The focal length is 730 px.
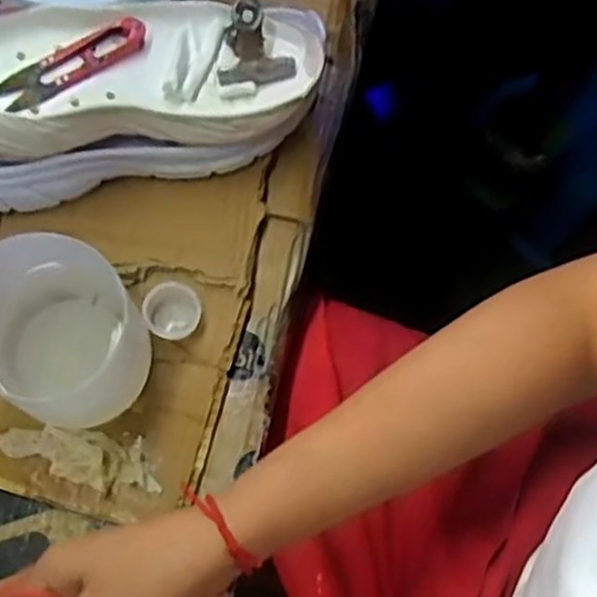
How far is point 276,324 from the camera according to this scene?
49.1 cm

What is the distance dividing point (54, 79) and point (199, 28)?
0.101 metres

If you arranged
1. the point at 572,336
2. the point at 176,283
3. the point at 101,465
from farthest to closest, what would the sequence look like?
the point at 176,283 → the point at 101,465 → the point at 572,336

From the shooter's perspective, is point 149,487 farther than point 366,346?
No

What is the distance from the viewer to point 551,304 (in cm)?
34.3

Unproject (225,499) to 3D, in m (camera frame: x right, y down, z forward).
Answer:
(-0.034, 0.093, 0.325)

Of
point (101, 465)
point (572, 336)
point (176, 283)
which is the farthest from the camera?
point (176, 283)

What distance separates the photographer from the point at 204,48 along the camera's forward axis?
0.501 meters

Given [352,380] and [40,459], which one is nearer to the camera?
[40,459]

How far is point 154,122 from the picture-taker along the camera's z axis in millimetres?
469

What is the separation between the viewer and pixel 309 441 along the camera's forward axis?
0.343 metres

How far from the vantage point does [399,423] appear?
339 millimetres

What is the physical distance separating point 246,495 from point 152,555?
51mm

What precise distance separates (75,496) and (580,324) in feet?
0.985

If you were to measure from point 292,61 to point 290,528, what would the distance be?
1.004 ft

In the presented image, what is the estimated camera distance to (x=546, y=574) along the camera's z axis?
283mm

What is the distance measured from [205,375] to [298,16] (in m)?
0.240

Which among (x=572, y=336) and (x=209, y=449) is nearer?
(x=572, y=336)

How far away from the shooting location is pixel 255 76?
0.499m

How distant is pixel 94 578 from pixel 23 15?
33.5cm

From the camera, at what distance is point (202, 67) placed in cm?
49.6

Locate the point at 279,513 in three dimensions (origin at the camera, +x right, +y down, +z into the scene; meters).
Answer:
(-0.009, 0.099, 0.323)

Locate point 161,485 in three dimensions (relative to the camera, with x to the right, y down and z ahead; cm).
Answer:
(-8.5, 11.5, 43.4)
